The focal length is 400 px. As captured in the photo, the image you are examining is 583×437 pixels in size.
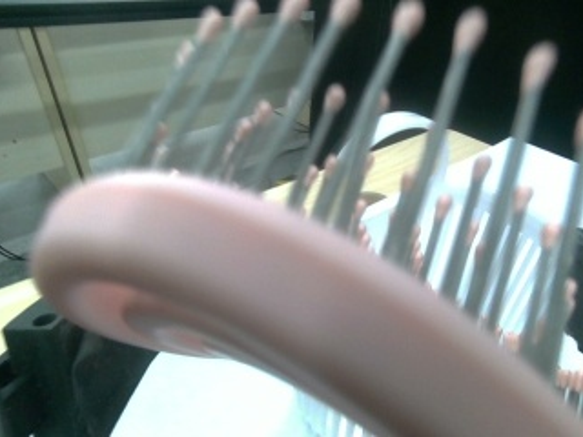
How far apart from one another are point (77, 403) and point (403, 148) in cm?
51.0

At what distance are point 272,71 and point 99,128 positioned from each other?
0.630 metres

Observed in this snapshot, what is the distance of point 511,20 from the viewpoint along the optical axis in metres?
0.929

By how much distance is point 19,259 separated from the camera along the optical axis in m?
1.222

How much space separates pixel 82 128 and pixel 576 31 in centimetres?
131.7

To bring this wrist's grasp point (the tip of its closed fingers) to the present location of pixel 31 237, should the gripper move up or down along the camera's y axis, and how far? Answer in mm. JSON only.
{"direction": "down", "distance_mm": 54}

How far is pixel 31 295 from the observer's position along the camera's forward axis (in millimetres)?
292

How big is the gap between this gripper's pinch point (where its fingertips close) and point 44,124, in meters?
1.270

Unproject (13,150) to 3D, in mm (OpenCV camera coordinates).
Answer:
(-744, -185, 1118)

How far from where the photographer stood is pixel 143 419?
0.200 metres

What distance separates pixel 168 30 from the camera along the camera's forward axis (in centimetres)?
119.9

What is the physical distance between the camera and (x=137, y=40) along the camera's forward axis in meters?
1.168

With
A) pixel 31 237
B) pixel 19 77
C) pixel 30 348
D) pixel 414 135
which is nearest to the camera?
pixel 30 348

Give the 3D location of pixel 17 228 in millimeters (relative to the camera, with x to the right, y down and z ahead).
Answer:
(-891, 32, 1356)

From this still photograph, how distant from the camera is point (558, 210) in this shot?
0.356 metres

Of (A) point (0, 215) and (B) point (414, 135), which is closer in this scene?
(B) point (414, 135)

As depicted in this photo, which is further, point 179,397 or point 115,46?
point 115,46

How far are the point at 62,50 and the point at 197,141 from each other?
0.482 metres

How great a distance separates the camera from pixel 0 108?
105.6 cm

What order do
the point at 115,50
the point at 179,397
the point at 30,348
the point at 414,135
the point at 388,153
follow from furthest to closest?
1. the point at 115,50
2. the point at 414,135
3. the point at 388,153
4. the point at 179,397
5. the point at 30,348

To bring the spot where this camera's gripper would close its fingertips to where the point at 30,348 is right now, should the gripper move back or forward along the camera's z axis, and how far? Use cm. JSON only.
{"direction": "back", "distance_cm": 5.3}

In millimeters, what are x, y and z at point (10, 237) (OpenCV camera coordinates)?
(-888, 60, 1318)

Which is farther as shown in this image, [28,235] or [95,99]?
[28,235]

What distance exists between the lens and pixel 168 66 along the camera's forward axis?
1258mm

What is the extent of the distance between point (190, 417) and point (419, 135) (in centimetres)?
47.6

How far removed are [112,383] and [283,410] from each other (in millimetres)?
159

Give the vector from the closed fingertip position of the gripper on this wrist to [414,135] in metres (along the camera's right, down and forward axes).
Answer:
(0.158, -0.126, 0.445)
